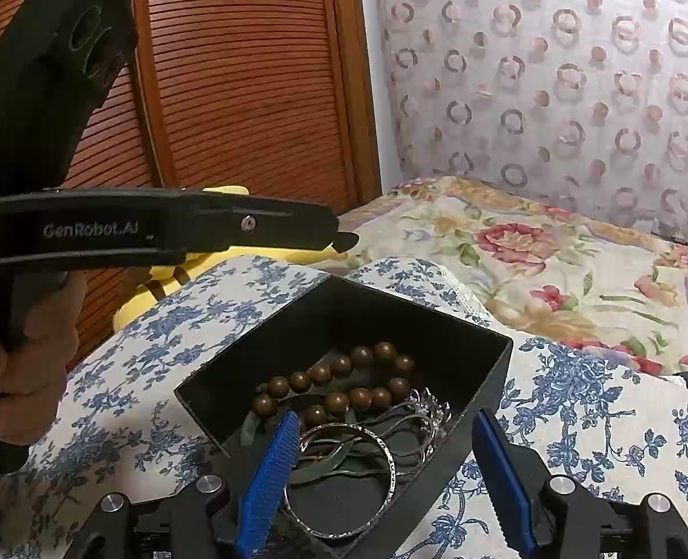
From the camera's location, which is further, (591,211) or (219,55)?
(591,211)

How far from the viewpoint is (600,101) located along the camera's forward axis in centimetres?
127.0

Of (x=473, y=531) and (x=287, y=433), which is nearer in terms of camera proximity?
(x=287, y=433)

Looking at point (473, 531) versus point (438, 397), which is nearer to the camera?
point (473, 531)

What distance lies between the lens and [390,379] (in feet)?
0.672

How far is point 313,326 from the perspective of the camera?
9.25 inches

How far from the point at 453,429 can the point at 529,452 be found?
4.5 centimetres

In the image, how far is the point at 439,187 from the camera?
50.89 inches

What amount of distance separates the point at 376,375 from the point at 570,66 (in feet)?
6.409

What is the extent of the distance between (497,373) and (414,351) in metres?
0.063

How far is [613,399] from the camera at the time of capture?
163mm

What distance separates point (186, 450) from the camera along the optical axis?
0.651 ft

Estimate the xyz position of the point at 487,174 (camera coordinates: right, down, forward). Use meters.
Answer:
(0.830, -0.653, 1.905)

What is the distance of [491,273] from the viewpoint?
2.681ft

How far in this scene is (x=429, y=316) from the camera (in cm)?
18.6

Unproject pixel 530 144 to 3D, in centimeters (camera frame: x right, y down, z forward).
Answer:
(99.3, -79.1, 164.6)

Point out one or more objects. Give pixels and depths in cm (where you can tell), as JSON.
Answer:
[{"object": "blue-flowered cloth", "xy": [642, 457], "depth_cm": 12.4}, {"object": "brown wooden bead bracelet", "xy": [342, 382]}, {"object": "black open box", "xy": [478, 359], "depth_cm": 16.9}, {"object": "silver bangle", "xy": [342, 479]}, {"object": "slatted wooden door", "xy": [239, 75], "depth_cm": 86.3}]

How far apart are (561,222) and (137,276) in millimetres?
1229
